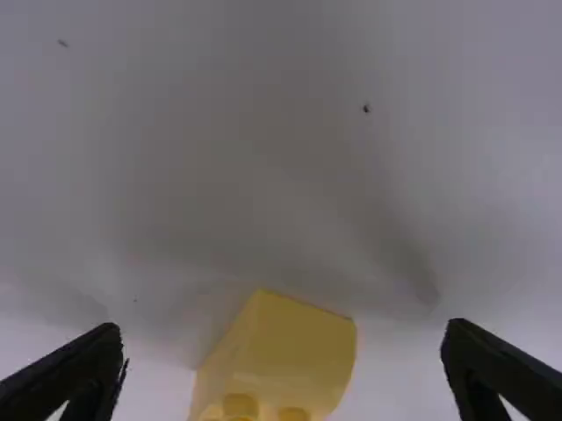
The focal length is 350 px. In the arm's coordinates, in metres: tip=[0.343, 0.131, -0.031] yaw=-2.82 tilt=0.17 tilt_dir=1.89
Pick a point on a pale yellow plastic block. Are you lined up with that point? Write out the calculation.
Pale yellow plastic block: at (282, 364)
Spot straight below the gripper: (284, 340)
Error right in the image ≈ -0.001 m
Error up in the image ≈ 0.000 m
Image right, in the arm's axes = (cos(yaw), sin(yaw)) = (cos(-2.82), sin(-2.82)) = (-0.949, -0.316)
Image up, in the arm's axes = (-sin(yaw), cos(yaw)) = (0.316, -0.949)
Move = error right × image right + error up × image up = -0.001 × (-0.949, -0.316) + 0.000 × (0.316, -0.949) = (0.001, 0.000) m
Target = tip + move = (0.343, 0.131) + (0.001, 0.000) = (0.344, 0.131) m
Distance to move = √(0.001² + 0.000²) = 0.001 m
Lined up (within 0.02 m)? 0.001 < 0.02, so yes
